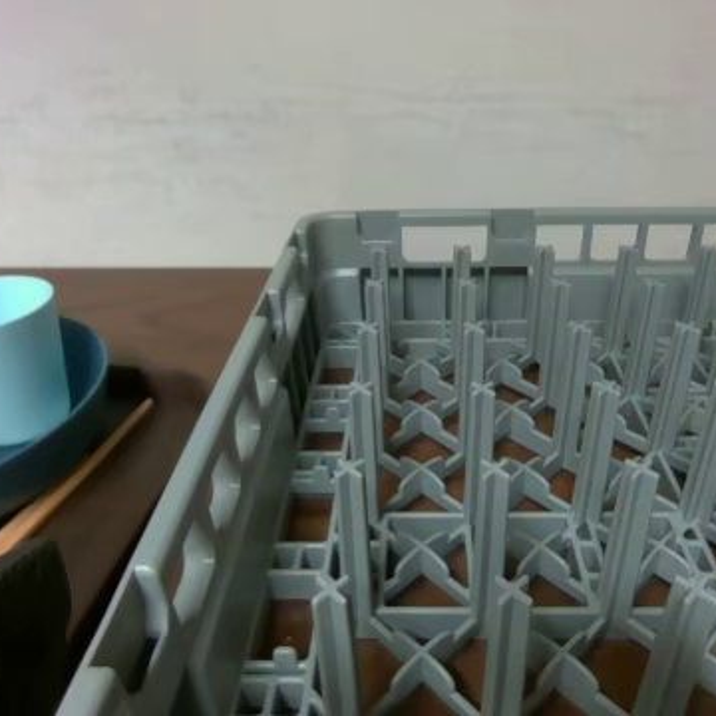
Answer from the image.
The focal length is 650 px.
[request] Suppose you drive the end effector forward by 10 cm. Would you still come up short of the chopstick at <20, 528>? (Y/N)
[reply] Y
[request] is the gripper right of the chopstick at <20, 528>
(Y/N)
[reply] Y
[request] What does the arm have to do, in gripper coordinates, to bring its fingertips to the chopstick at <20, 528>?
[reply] left 19.8 cm, down 14.3 cm, forward 18.5 cm
